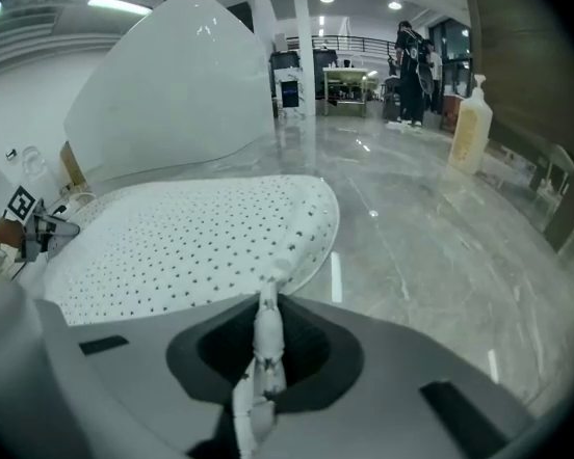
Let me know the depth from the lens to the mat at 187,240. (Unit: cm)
13
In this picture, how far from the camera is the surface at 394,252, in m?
0.14
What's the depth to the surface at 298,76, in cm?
175
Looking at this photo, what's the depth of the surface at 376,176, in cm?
28
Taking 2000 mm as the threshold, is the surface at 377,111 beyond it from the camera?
yes
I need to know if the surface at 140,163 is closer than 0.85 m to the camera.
yes
